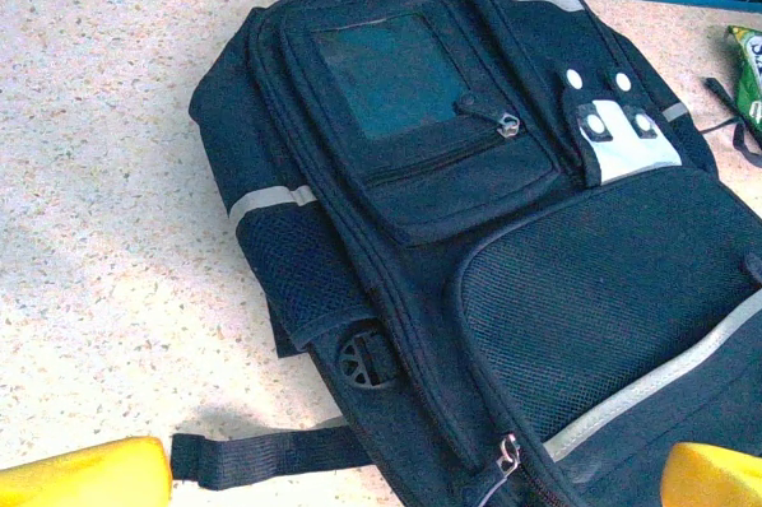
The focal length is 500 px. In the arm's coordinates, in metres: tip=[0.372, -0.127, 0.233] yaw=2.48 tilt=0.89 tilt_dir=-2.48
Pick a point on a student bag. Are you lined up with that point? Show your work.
Student bag: pixel (537, 237)
Where the gripper would land if lowered straight down: (306, 478)
Error right in the picture ≈ 0.101 m
Error up in the picture ≈ 0.119 m
Picture right, in the arm's axes = (cos(yaw), sin(yaw)) = (cos(2.48), sin(2.48)) = (-0.789, 0.614)
Picture up, in the arm's axes = (-sin(yaw), cos(yaw)) = (-0.614, -0.789)
Move = error right × picture right + error up × picture up = 0.101 × (-0.789, 0.614) + 0.119 × (-0.614, -0.789) = (-0.153, -0.032) m
New position = tip + move = (0.372, -0.127) + (-0.153, -0.032) = (0.219, -0.159) m
Length of the move = √((-0.153)² + (-0.032)²) = 0.156 m
Lined up (within 0.02 m)? 0.156 ≥ 0.02, so no
